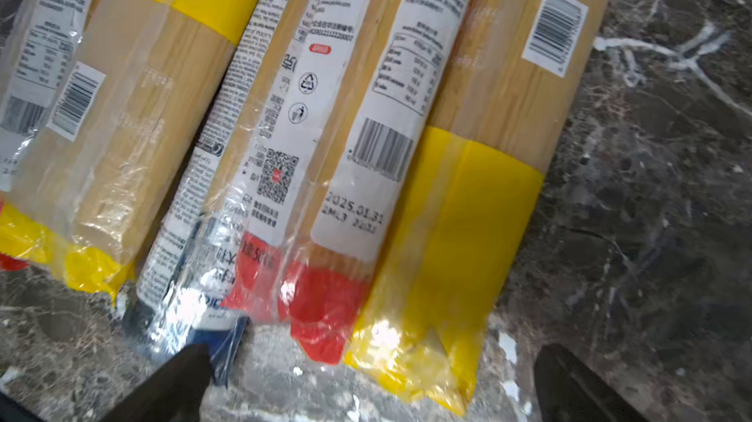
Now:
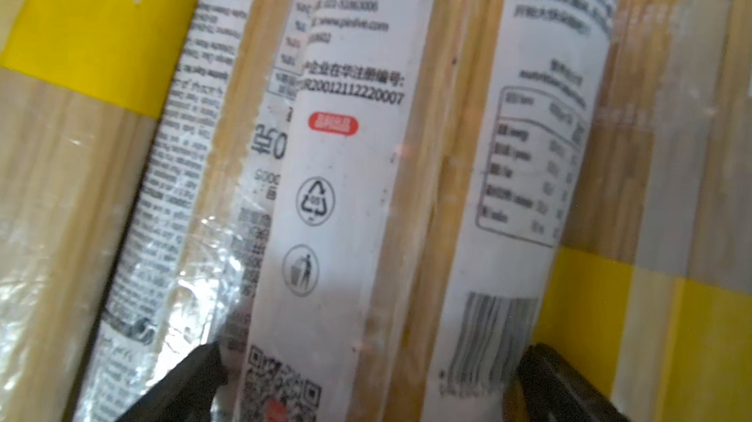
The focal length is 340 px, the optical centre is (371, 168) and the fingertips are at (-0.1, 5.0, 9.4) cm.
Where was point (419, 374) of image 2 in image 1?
[340, 149]
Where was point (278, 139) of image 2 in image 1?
[295, 61]
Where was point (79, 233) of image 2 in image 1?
[194, 92]
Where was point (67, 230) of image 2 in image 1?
[190, 89]
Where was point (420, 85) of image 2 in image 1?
[360, 32]
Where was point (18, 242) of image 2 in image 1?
[169, 88]
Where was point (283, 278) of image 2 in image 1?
[288, 117]
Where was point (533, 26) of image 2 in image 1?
[412, 6]
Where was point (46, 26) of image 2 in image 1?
out of view
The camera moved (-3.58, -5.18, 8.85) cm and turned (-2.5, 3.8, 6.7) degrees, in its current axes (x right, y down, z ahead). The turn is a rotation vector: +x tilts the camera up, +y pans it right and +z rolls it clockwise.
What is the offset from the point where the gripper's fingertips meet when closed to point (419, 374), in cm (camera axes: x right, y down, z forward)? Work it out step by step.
In image 1: (340, 149)
Lens distortion: small
With the camera's turn undone = (340, 149) rotated by (2.5, -3.8, -6.7) degrees = (314, 139)
Shift in y = 139 - 374 = -235 px
Pixels from centre = 139 - 168 = -29 px
Depth = (focal length × move down - pixels from centre × move ahead) / shift = (340 × (-5.18) - (-29) × 8.85) / (-235) = (-1761.2 - (-256.65)) / (-235) = -1504.55 / (-235) = 6.4 cm
Right of the camera ≈ 0.9 cm
Down from the camera ≈ 3.6 cm
Offset = (right, down, depth) - fingertips = (0.9, 3.6, 6.4) - (-0.1, 5.0, 9.4) = (1.0, -1.4, -3.0) cm
If I closed now, would that point be between the fingertips? no
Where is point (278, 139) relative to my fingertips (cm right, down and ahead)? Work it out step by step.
In image 1: (295, 61)
Lens distortion: small, but non-square pixels can throw off triangulation
Estimated depth ≈ 9.8 cm
Right of the camera = (x - centre x) × depth / focal length = (278 - 371) × 9.8 / 340 = -2.7 cm
Down from the camera = (y - centre y) × depth / focal length = (139 - 168) × 9.8 / 340 = -0.8 cm
Offset = (right, down, depth) - fingertips = (-2.7, -0.8, 9.8) - (-0.1, 5.0, 9.4) = (-2.6, -5.8, 0.4) cm
If I closed now, would that point be between the fingertips? no
